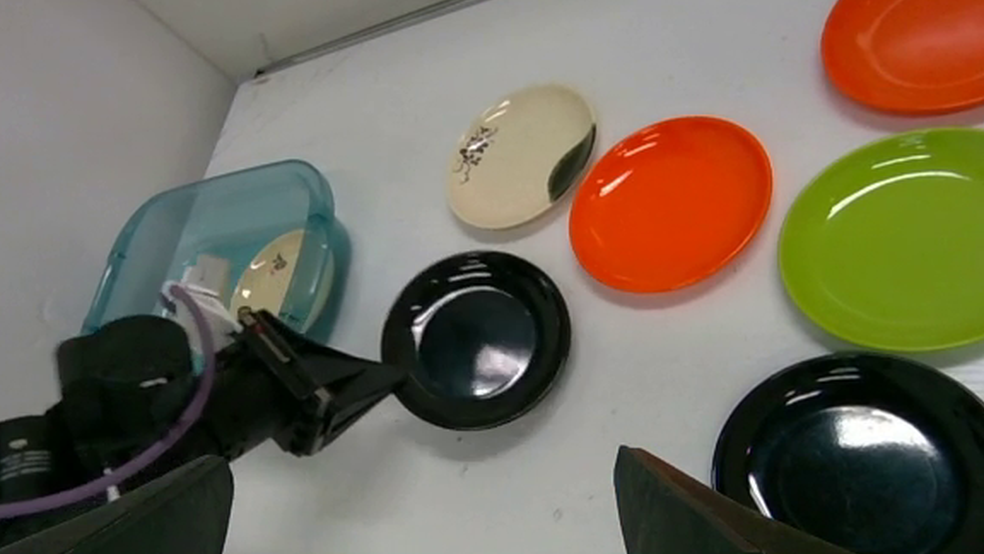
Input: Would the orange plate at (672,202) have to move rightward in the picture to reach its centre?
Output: no
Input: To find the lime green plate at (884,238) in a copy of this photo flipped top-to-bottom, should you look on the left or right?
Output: right
